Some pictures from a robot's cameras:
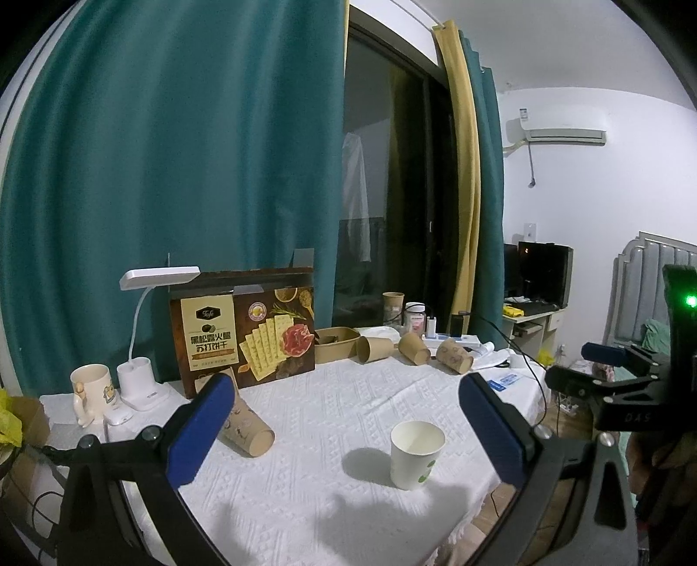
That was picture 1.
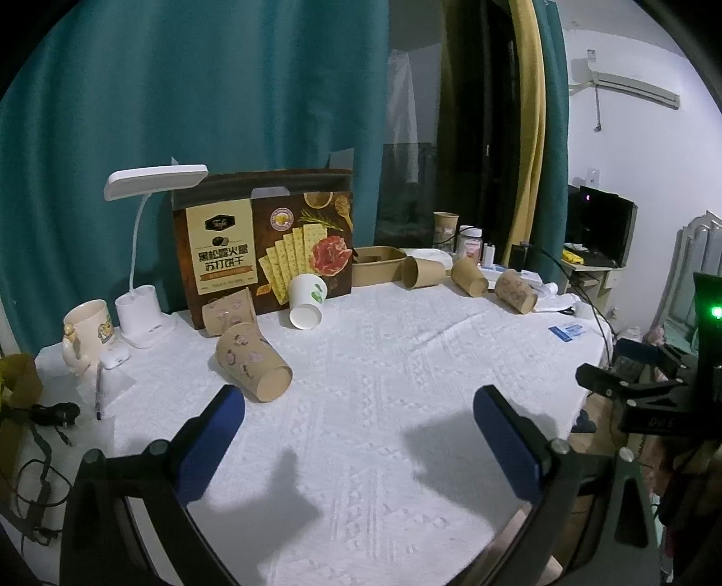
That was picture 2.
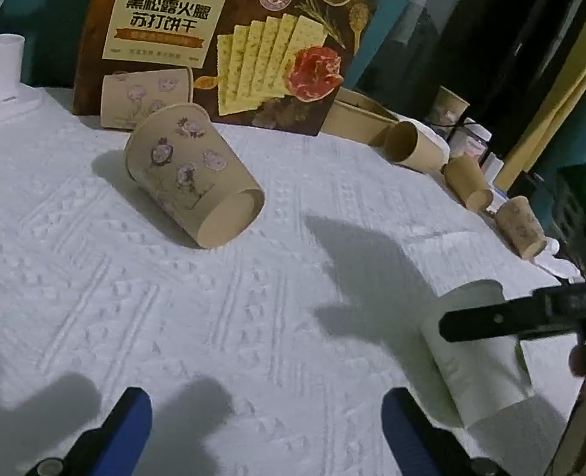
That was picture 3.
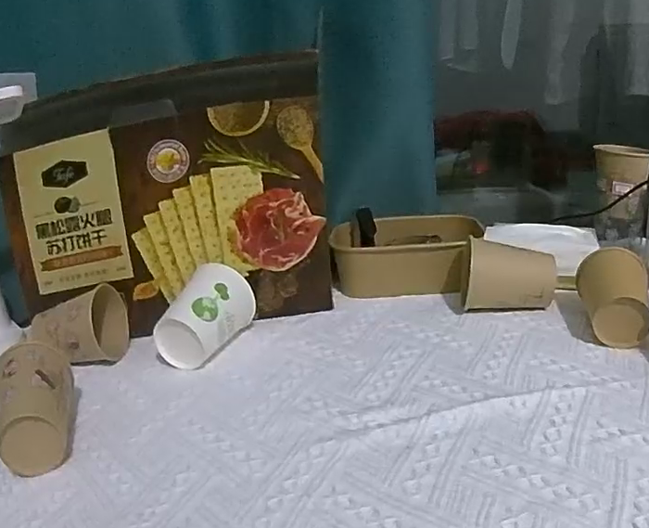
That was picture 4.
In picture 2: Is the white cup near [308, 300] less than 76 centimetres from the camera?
yep
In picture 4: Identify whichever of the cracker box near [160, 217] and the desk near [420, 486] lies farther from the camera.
the cracker box
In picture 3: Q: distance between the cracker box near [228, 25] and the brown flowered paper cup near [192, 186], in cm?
24.6 centimetres
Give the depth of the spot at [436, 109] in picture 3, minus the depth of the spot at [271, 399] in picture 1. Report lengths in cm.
20.3 centimetres
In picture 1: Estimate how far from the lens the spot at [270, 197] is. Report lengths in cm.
66.3 centimetres
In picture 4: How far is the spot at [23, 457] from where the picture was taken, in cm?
36.1 centimetres
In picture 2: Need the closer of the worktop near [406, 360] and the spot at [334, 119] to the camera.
the worktop near [406, 360]
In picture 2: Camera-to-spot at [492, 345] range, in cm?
43.5 centimetres
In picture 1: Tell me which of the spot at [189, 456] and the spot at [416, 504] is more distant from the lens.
the spot at [416, 504]
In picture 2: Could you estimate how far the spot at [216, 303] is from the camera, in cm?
41.8 centimetres
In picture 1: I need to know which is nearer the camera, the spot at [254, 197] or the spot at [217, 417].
the spot at [217, 417]
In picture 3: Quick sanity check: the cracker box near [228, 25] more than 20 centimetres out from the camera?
yep
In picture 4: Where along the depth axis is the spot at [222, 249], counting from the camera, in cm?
56.6 centimetres
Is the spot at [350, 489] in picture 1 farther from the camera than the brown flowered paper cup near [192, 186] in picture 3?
yep
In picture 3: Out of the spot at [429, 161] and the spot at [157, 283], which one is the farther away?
the spot at [429, 161]
